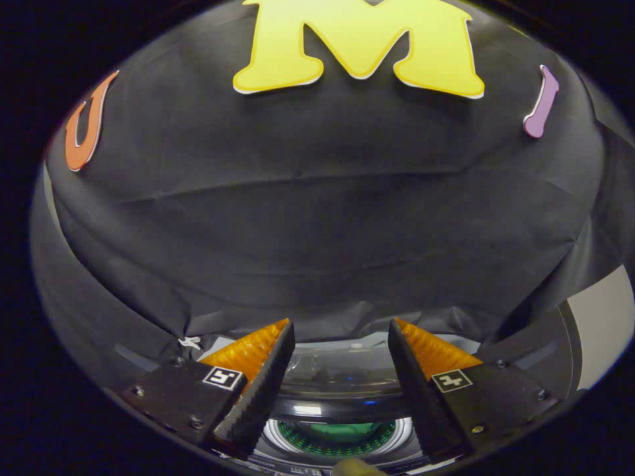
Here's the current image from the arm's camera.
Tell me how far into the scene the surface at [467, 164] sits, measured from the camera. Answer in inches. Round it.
13
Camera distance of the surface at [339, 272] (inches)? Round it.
24
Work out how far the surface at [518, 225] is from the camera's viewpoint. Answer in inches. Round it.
18
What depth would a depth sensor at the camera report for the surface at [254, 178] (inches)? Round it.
13
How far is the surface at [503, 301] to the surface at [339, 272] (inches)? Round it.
29
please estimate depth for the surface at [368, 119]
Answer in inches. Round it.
10
